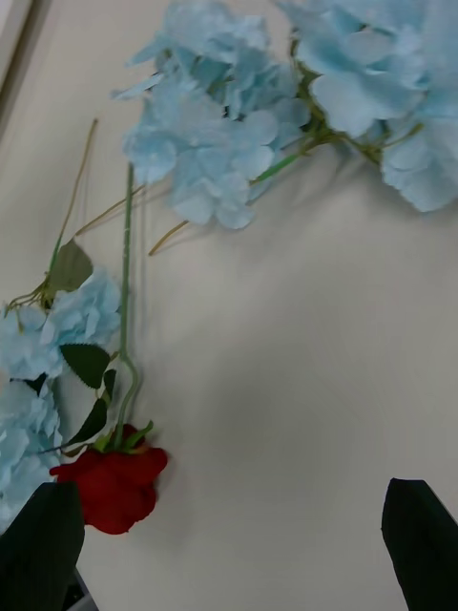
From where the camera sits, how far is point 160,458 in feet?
1.014

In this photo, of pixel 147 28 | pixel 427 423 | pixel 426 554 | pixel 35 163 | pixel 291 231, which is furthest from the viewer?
pixel 35 163

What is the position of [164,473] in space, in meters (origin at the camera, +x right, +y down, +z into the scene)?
(-0.052, 0.146, 0.327)

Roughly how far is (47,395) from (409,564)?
0.384 m

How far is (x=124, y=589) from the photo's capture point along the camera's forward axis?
336 millimetres

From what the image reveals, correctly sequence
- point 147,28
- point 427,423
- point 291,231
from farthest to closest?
point 147,28
point 291,231
point 427,423

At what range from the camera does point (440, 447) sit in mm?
219

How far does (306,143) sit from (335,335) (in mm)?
147

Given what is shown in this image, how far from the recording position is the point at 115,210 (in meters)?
0.409

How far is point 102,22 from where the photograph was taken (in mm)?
472

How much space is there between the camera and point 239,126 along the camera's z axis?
0.268 metres

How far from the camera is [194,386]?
322 millimetres

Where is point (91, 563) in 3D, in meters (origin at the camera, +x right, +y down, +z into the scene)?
(-0.130, 0.252, 0.363)

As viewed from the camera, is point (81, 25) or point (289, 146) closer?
point (289, 146)

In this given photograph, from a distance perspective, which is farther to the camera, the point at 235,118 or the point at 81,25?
the point at 81,25

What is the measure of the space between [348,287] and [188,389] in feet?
0.519

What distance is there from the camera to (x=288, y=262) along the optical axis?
28.8cm

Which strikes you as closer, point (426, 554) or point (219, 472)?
point (426, 554)

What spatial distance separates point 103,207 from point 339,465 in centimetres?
35.0

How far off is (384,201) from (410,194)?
34mm

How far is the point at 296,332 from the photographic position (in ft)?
0.909

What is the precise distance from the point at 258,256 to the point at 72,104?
1.208ft

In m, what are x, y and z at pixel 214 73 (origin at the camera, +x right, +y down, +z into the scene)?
(-0.007, -0.167, 0.266)
